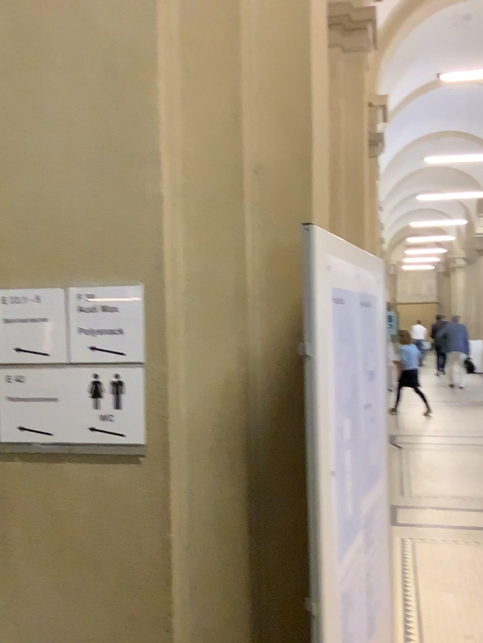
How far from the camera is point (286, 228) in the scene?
7.15 ft

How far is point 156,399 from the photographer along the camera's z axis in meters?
1.90

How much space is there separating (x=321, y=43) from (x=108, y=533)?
156 centimetres

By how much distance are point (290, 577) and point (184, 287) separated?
37.2 inches

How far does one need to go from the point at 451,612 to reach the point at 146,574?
289cm

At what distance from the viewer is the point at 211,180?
6.71ft

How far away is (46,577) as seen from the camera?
198cm

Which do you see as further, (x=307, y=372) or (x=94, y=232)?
(x=94, y=232)

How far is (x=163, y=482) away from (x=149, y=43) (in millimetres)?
1139

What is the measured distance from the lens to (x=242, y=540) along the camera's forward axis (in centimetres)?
208

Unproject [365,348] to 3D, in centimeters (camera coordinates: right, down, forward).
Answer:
(40, 9, 234)

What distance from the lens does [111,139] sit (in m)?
1.93

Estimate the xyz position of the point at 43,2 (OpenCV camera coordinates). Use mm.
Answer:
(-527, -848, 1960)

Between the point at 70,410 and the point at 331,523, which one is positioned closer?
the point at 331,523

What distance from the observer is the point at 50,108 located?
77.2 inches

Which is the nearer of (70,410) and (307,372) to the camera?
(307,372)

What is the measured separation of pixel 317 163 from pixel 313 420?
89cm

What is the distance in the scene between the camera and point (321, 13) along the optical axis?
7.41 ft

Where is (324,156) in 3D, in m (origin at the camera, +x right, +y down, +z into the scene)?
(0.26, -0.51, 2.31)

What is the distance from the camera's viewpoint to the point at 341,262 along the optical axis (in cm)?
212

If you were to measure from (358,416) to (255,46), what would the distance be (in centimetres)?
115
